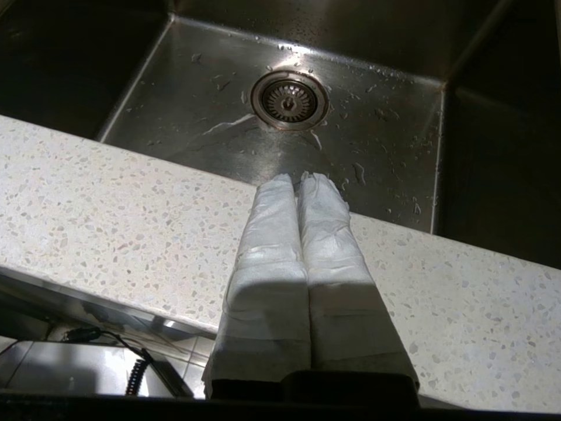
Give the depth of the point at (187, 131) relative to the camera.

~534 millimetres

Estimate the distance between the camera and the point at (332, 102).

~582 millimetres

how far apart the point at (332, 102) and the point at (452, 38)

~186 millimetres

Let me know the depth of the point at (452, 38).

~548 millimetres

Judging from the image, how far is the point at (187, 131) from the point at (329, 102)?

~219 millimetres

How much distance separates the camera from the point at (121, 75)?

~532 millimetres

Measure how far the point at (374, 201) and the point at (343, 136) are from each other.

~109 millimetres

